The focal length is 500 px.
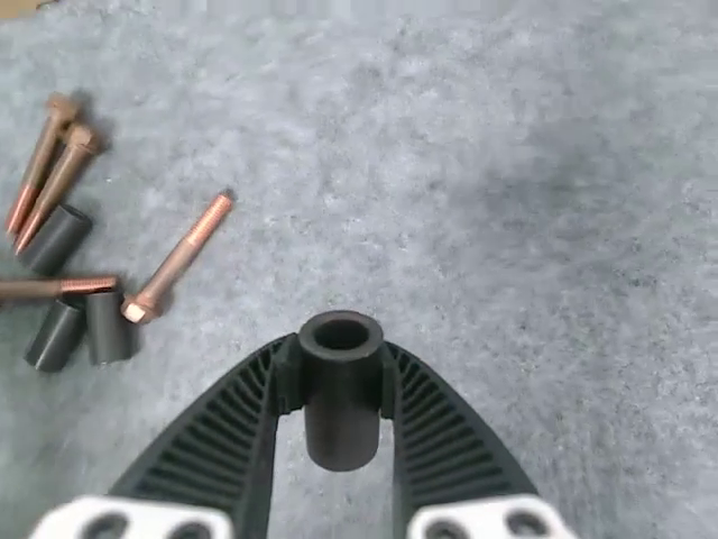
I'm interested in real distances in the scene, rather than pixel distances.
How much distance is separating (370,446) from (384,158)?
0.519 feet

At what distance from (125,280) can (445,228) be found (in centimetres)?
16.5

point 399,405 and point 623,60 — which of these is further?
point 623,60

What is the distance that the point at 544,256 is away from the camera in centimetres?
24.6

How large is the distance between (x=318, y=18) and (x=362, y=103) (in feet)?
0.163

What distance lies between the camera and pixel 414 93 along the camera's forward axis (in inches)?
9.95

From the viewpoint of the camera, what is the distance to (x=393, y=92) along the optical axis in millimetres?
253

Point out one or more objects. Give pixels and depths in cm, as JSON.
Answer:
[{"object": "sleeve", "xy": [339, 387], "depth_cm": 11.7}]

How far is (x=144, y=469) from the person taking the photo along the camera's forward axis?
3.22 inches

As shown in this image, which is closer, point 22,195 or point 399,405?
point 399,405

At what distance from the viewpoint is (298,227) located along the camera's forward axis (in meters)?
0.254

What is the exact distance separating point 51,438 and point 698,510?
1.044 ft

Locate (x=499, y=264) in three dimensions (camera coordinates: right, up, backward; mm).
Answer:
(63, 3, -247)

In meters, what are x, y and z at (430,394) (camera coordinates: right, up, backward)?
(0.013, -0.027, -0.110)

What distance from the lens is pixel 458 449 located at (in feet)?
0.301

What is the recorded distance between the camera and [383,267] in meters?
0.251

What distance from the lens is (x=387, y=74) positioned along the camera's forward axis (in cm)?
25.4
